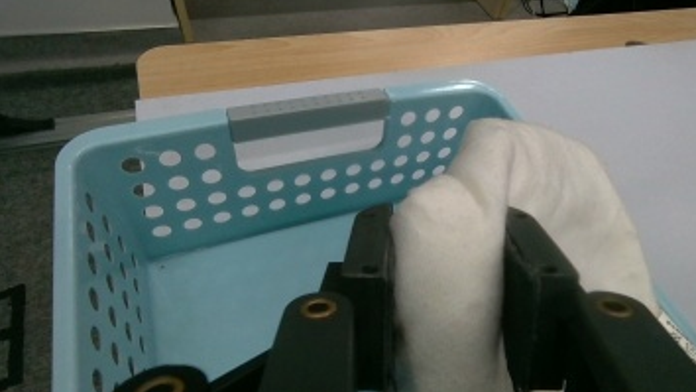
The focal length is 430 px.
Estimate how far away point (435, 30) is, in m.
0.465
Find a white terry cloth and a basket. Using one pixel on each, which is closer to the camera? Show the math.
White terry cloth: at (525, 170), depth ≈ 12.4 cm
Basket: at (199, 239), depth ≈ 23.6 cm
Compare the depths: 12.4 < 23.6
Closer: white terry cloth
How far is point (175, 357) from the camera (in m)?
0.205
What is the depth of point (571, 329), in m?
0.072
